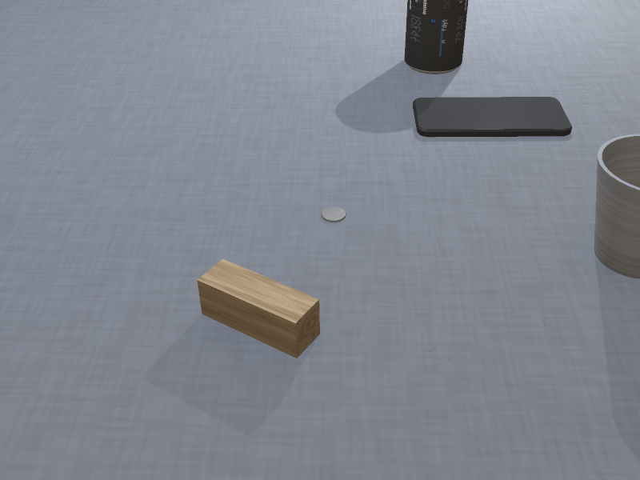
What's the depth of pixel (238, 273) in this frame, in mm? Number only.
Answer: 544
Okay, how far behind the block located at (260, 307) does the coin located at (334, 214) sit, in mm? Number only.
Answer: 137
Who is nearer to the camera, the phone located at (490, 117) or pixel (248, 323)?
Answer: pixel (248, 323)
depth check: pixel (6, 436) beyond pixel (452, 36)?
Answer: No.
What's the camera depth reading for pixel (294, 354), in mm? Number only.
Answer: 519
